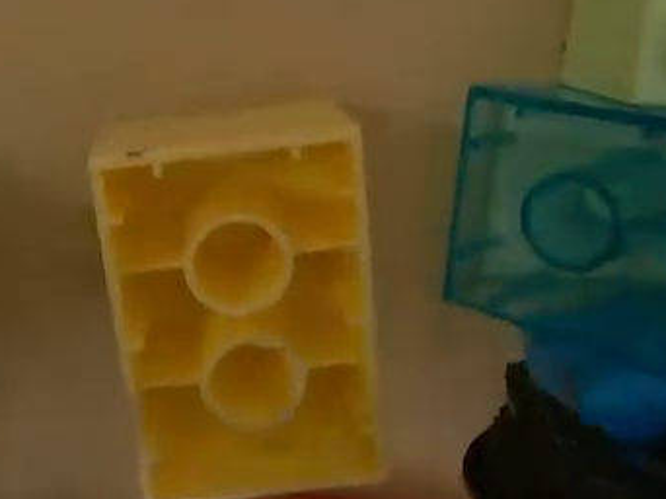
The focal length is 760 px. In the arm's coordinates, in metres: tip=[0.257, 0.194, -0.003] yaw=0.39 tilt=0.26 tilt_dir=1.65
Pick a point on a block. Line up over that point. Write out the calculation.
Block: at (234, 240)
Going straight down, the gripper lands at: (224, 409)
Offset right in the picture ≈ 0.002 m
Offset up in the picture ≈ 0.021 m
Picture right, in the arm's axes = (cos(yaw), sin(yaw)) = (cos(0.39), sin(0.39)) = (0.925, 0.380)
Picture up, in the arm's axes = (-sin(yaw), cos(yaw)) = (-0.380, 0.925)
Move = offset right × picture right + offset up × picture up = 0.002 × (0.925, 0.380) + 0.021 × (-0.380, 0.925) = (-0.006, 0.020) m
Goal = tip + move = (0.257, 0.194) + (-0.006, 0.020) = (0.251, 0.214) m
Length of the move = √((-0.006)² + 0.020²) = 0.021 m
Lined up already (within 0.02 m)? 0.021 ≥ 0.02, so no
